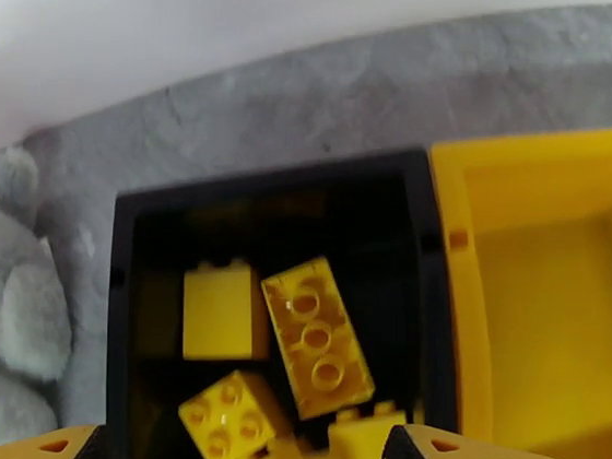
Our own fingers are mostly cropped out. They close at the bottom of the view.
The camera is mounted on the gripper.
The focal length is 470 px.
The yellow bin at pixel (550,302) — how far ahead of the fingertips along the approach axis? Estimated 8.5 cm.
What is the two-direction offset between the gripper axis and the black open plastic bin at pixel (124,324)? Shift 4.5 cm left and 2.1 cm down.
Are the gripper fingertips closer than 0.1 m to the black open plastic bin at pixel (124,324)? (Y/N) Y.
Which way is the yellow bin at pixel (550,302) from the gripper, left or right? Right, that's it.
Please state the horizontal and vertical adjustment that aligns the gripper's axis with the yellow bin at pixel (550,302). Move the gripper 14.5 cm right and 3.2 cm down.
